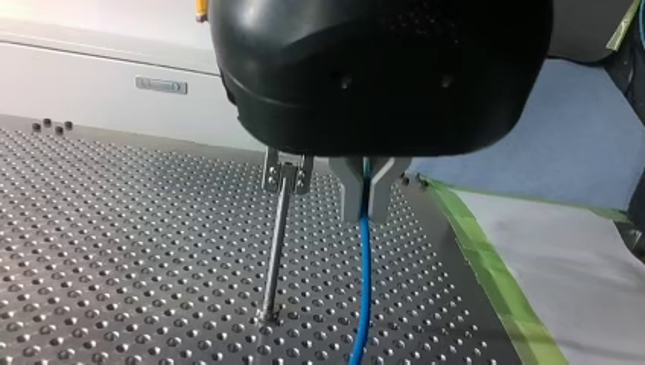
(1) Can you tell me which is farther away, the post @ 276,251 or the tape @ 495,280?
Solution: tape
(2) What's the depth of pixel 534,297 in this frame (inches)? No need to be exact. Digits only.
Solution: 18
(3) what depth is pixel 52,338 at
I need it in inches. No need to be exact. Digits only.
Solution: 12
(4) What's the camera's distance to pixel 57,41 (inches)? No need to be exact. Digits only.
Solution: 42
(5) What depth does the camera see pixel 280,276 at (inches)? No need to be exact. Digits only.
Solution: 16
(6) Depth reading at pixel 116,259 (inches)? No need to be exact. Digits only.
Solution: 15
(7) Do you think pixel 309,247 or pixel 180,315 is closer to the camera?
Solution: pixel 180,315
